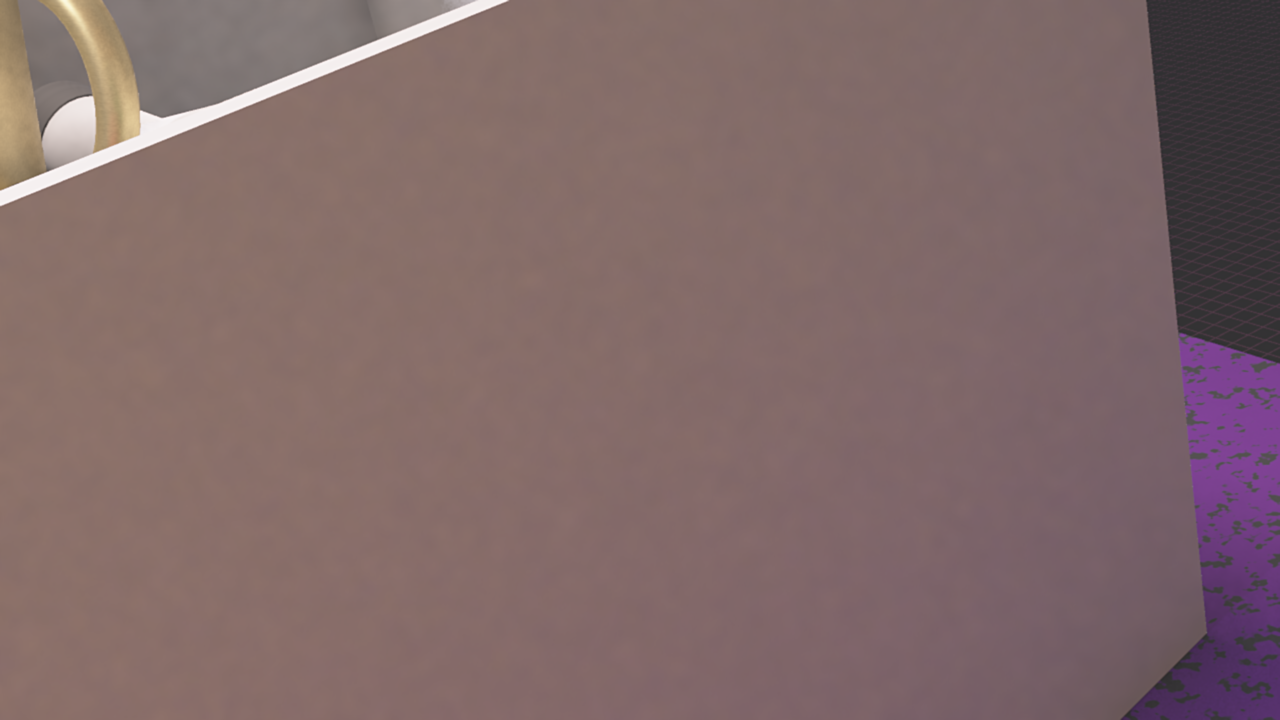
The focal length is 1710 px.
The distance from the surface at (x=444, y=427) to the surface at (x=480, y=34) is 2.3 inches.
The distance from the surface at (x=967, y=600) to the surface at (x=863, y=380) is 2.6 inches.
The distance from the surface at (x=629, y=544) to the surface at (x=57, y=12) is 7.5 inches.
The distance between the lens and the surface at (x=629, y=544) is 11.5 inches.
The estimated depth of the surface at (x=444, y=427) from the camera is 10.3 inches.
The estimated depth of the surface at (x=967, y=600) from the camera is 14.3 inches.
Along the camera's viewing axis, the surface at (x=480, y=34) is 10.0 inches out.
